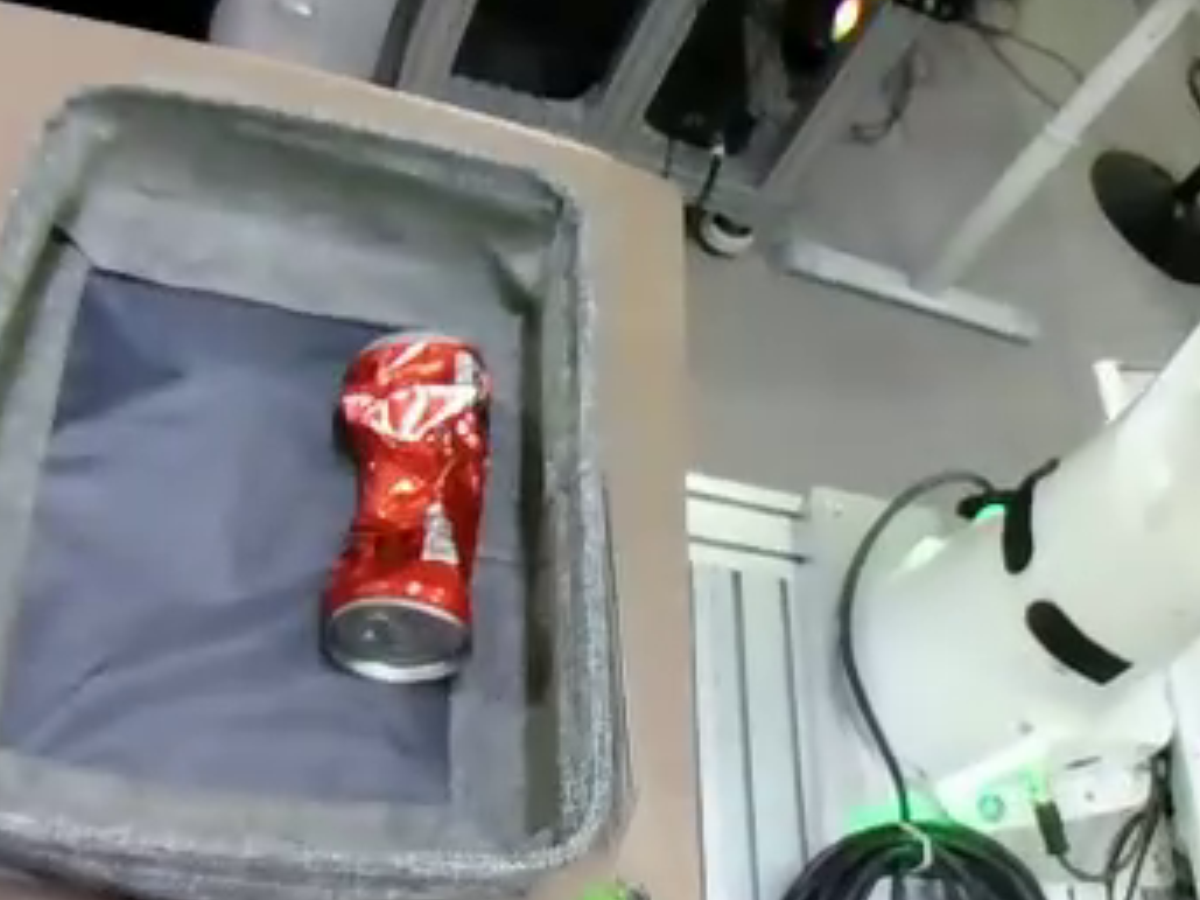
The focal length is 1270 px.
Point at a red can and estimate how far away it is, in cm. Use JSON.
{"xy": [404, 551], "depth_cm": 41.1}
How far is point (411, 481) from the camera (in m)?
0.432
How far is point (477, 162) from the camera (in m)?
0.473
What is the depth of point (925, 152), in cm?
225.5
